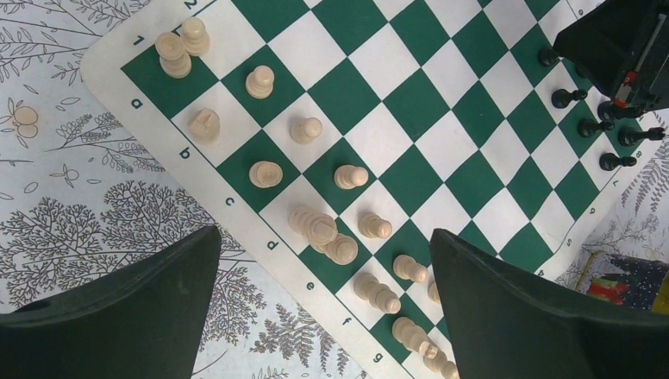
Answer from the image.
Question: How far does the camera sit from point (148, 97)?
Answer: about 20.7 centimetres

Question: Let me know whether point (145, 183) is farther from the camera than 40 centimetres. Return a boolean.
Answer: false

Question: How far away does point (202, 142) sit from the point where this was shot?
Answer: about 21.1 centimetres

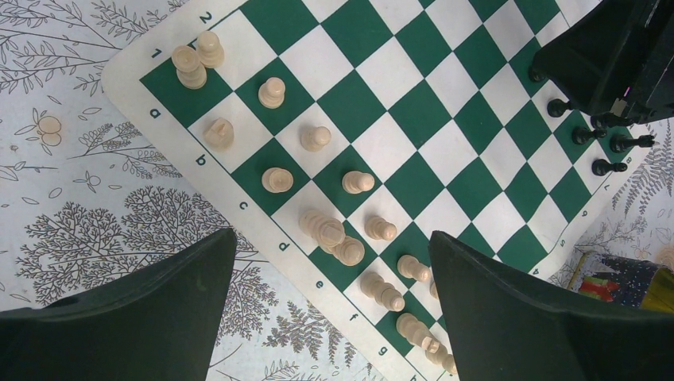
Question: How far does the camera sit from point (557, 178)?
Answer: about 29.5 centimetres

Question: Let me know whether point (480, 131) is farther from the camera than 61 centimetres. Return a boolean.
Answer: false

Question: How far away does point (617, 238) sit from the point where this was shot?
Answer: about 32.4 centimetres

